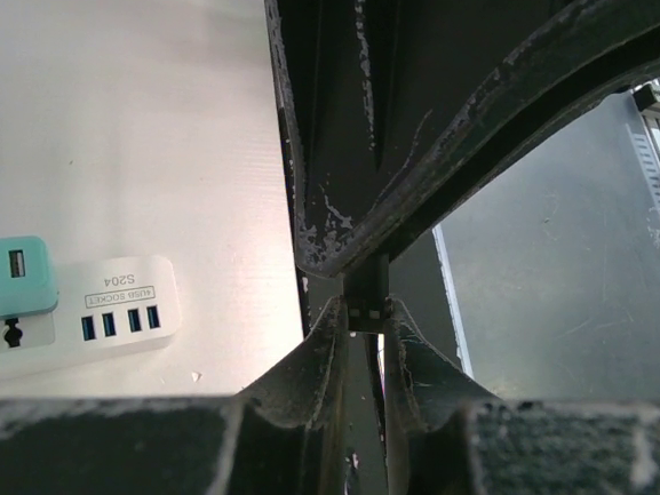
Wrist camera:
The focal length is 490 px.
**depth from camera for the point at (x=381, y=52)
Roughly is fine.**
Depth: 10 centimetres.

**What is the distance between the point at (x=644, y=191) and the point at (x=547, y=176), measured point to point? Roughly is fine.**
Looks like 17 centimetres.

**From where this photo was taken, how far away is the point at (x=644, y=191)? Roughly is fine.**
56 centimetres or so.

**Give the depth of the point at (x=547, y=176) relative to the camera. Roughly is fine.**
Depth: 50 centimetres.

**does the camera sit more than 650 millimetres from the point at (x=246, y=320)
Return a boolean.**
False

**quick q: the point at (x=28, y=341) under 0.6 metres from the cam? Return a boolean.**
True

